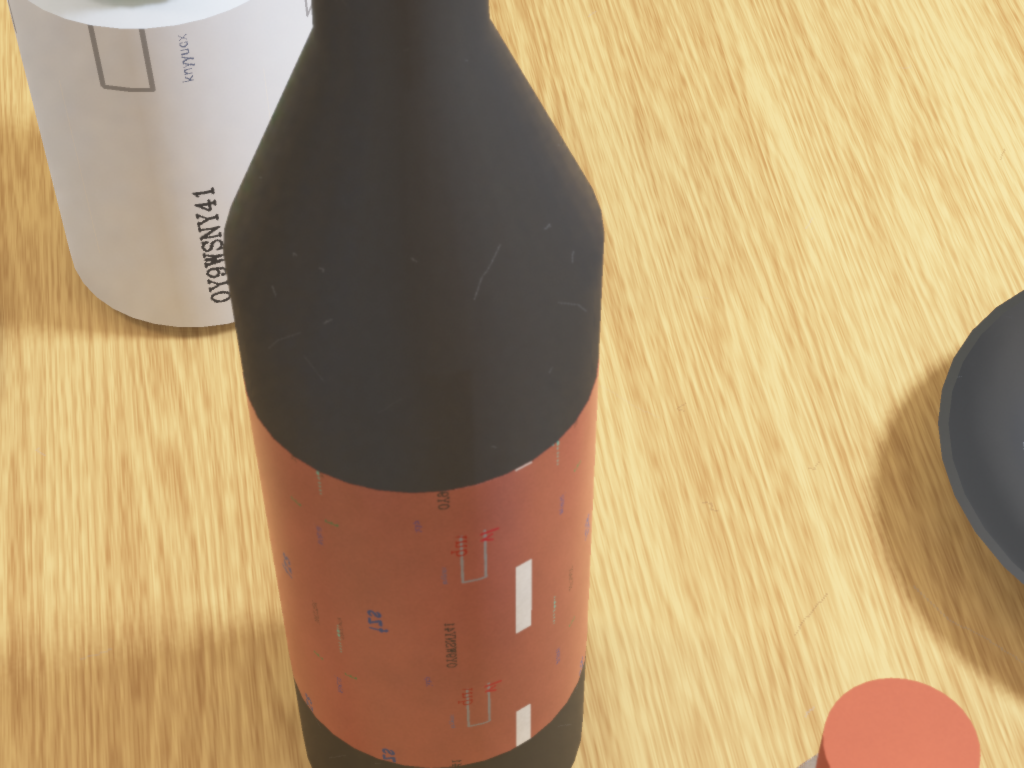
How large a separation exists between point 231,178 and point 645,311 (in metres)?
0.141

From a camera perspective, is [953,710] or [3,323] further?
[3,323]

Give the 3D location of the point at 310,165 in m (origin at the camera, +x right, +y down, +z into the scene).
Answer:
(-0.036, -0.040, 0.356)

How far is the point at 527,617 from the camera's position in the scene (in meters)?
0.442

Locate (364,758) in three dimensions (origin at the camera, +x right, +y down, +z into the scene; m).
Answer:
(-0.036, 0.092, 0.484)

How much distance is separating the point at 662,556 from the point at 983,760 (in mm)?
106

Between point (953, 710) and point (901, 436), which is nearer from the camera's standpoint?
point (953, 710)

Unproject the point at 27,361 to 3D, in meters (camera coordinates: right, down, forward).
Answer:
(-0.152, -0.007, 0.617)

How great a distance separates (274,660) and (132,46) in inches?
6.80

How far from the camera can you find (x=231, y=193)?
22.81 inches

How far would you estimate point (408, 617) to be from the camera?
0.429m

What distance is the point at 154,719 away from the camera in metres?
0.533

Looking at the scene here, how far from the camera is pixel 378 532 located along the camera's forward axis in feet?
1.332

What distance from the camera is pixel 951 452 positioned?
556mm

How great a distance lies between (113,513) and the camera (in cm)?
57.8

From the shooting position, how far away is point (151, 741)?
52.9 centimetres

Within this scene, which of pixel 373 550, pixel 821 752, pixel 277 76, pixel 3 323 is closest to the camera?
pixel 821 752

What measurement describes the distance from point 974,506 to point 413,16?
0.913 feet

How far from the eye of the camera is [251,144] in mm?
570

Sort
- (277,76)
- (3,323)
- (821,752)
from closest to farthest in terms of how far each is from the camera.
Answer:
1. (821,752)
2. (277,76)
3. (3,323)

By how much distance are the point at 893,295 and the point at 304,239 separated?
12.46 inches

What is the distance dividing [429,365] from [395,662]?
0.335ft
